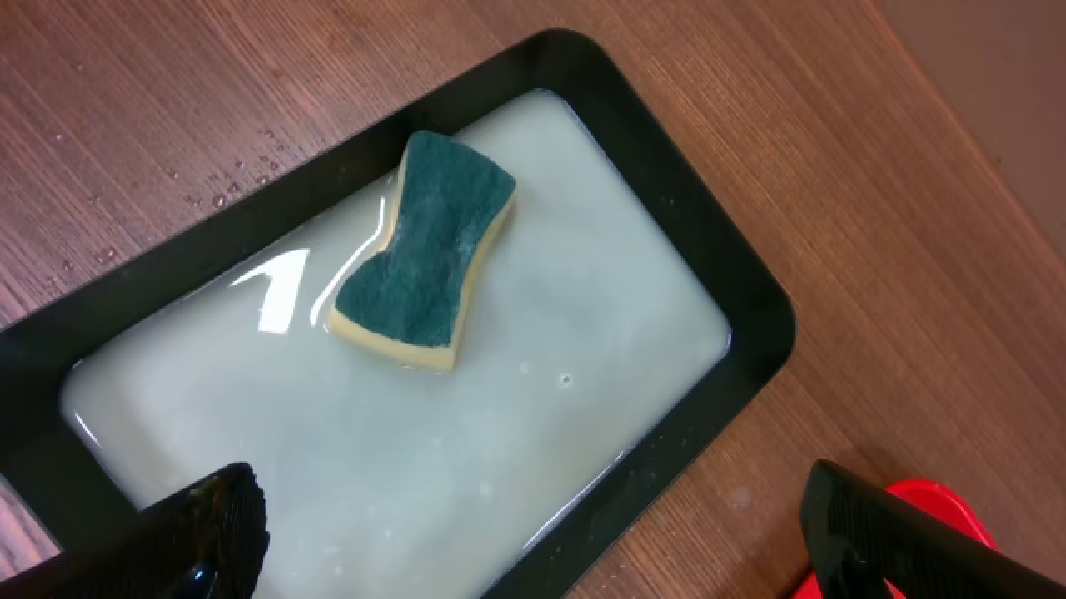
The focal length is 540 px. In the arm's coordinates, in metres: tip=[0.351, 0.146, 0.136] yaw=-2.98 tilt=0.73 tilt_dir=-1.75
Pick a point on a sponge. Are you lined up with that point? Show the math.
Sponge: pixel (397, 313)
Going straight down, the gripper lands at: (433, 449)
Error right in the picture ≈ -0.020 m
Error up in the picture ≈ 0.053 m
Picture right, in the arm's axes = (cos(yaw), sin(yaw)) = (cos(-2.98), sin(-2.98)) = (-0.987, -0.161)
Picture up, in the arm's axes = (-sin(yaw), cos(yaw)) = (0.161, -0.987)
Move = error right × picture right + error up × picture up = -0.020 × (-0.987, -0.161) + 0.053 × (0.161, -0.987) = (0.028, -0.049) m
New position = tip + move = (0.351, 0.146) + (0.028, -0.049) = (0.379, 0.097) m
Distance to move = √(0.028² + (-0.049)²) = 0.056 m
Lined up (within 0.02 m)? 0.056 ≥ 0.02, so no
